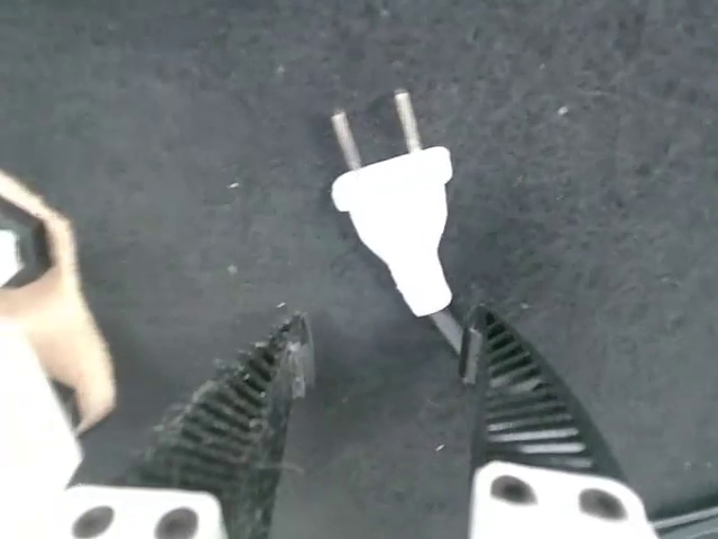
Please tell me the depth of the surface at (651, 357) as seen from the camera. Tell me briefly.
It's about 6 inches away.
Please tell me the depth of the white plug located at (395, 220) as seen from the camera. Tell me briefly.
It's about 4 inches away.
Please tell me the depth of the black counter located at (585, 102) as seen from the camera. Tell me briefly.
It's about 4 inches away.
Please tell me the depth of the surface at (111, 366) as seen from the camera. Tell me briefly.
It's about 5 inches away.
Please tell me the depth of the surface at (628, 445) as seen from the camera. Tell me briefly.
It's about 6 inches away.
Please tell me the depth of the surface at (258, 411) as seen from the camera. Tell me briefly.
It's about 4 inches away.
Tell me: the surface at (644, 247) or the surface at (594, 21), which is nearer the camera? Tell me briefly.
Looks like the surface at (594, 21).
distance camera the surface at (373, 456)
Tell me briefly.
I'd estimate 6 inches.
